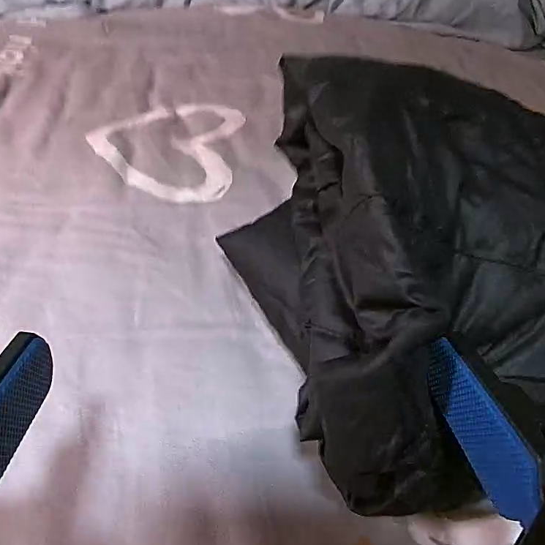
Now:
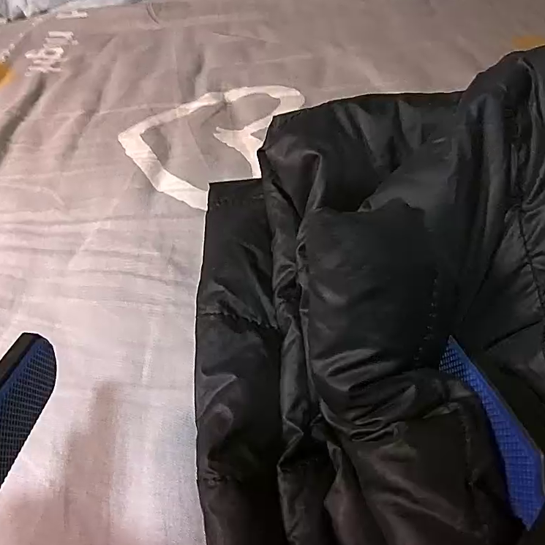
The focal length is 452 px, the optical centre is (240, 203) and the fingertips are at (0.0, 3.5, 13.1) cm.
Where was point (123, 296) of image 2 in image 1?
[110, 264]
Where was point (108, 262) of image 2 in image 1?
[93, 236]
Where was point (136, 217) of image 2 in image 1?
[112, 202]
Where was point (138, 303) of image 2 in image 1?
[124, 269]
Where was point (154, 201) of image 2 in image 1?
[126, 191]
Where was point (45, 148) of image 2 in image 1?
[19, 141]
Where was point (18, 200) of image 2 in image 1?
[0, 183]
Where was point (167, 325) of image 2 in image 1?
[151, 284]
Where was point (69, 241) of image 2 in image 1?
[54, 218]
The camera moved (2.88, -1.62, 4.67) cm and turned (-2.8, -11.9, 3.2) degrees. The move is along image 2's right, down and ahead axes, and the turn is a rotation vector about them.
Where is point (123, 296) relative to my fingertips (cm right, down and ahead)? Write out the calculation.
Same point in image 1: (110, 264)
Lens distortion: small
Corrected for the turn = (110, 264) rotated by (2.8, 11.9, -3.2) degrees = (210, 244)
Shift in x = 210 − 123 = 87 px
Pixels from centre = 210 − 240 = -30 px
Depth = (focal length × move right − pixels from centre × move ahead) / shift = (452 × 2.88 − (-30) × 4.67) / 87 = (1301.76 − (-140.1)) / 87 = 1441.86 / 87 = 16.6 cm
Right of the camera ≈ -4.4 cm
Down from the camera ≈ 3.6 cm
Offset = (right, down, depth) − fingertips = (-4.4, 3.6, 16.6) − (0.0, 3.5, 13.1) = (-4.4, 0.1, 3.5) cm
Between the fingers? no
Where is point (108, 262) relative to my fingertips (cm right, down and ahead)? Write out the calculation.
Same point in image 1: (93, 236)
Lens distortion: small
Corrected for the turn = (93, 236) rotated by (2.8, 11.9, -3.2) degrees = (193, 218)
Shift in x = 193 − 108 = 85 px
Pixels from centre = 193 − 240 = -47 px
Depth = (focal length × move right − pixels from centre × move ahead) / shift = (452 × 2.88 − (-47) × 4.67) / 85 = (1301.76 − (-219.49)) / 85 = 1521.25 / 85 = 17.9 cm
Right of the camera ≈ -5.4 cm
Down from the camera ≈ 2.4 cm
Offset = (right, down, depth) − fingertips = (-5.4, 2.4, 17.9) − (0.0, 3.5, 13.1) = (-5.4, -1.1, 4.8) cm
Between the fingers? no
